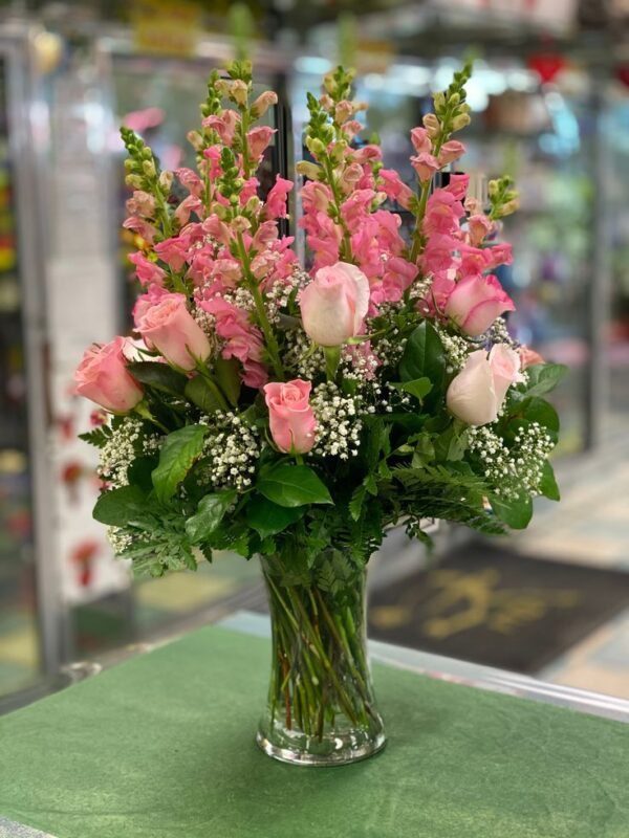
how big is the vase base lengthwise
Give it in meters. A rough figure will do. Number only.

0.1

How long does the flower arrangement measure from end to end? Give it in meters. A rough figure will do. Number only.

0.6

Please work out how wide the flower arrangement is. Give it in meters. A rough figure will do. Number only.

0.4

0.025 m wide hole, the pink rose at (334, 304) pass or not
Yes or no?

No.

